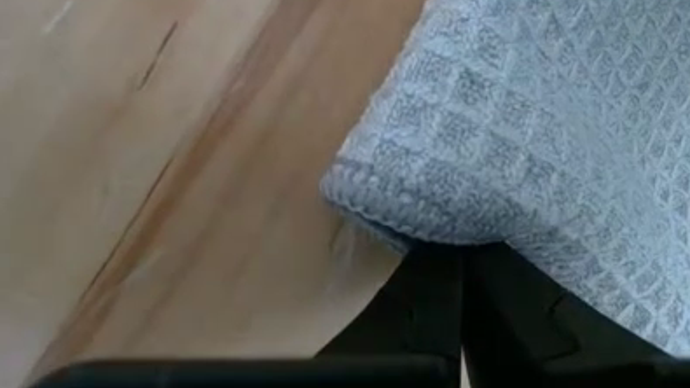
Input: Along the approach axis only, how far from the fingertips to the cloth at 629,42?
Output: 0.8 in
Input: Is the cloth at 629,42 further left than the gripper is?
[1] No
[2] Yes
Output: [1]
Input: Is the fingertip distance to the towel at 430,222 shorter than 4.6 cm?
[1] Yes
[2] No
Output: [1]
